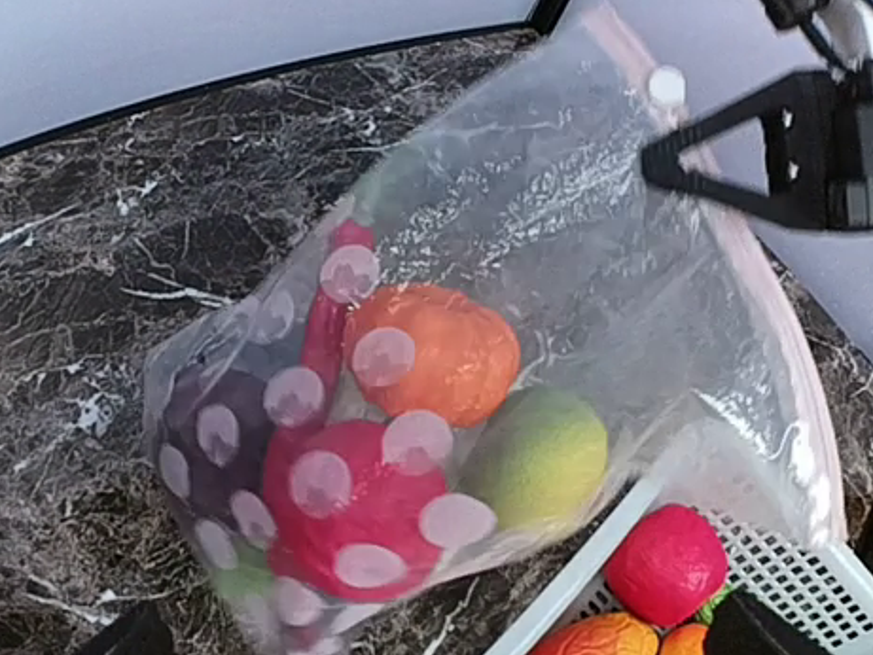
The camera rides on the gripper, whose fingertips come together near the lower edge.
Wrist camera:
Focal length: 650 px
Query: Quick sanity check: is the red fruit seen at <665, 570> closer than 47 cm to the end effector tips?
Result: Yes
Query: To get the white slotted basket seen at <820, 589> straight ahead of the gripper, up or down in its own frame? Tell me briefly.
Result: Shift down.
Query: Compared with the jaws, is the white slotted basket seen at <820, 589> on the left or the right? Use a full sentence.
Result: Relative to the gripper, the white slotted basket seen at <820, 589> is on the right.
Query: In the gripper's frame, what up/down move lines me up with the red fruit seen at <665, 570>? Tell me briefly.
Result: Move 20.0 cm down.
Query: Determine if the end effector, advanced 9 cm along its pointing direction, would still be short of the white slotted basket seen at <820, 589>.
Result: Yes
